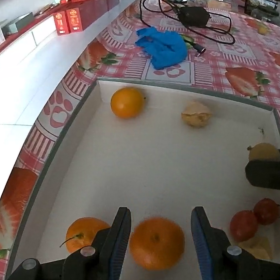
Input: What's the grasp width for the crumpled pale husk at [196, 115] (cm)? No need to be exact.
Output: 3 centimeters
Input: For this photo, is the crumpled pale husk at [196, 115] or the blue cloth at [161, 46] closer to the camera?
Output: the crumpled pale husk
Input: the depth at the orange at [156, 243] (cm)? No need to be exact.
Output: 12 centimeters
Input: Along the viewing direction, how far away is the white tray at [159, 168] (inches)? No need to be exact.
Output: 7 inches
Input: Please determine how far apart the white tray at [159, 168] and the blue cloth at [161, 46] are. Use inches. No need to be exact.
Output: 9 inches
